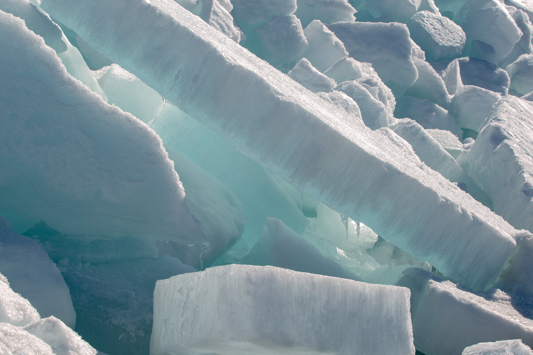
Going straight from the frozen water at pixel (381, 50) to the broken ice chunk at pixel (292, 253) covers 2.1 meters.
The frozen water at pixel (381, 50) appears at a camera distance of 4.3 meters.
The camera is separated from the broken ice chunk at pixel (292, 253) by 2.6 meters.
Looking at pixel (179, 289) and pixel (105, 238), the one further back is pixel (105, 238).
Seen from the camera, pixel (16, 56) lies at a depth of 2.4 meters.
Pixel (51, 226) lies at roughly 2.5 meters from the camera.
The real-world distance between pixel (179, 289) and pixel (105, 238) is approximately 0.5 meters.
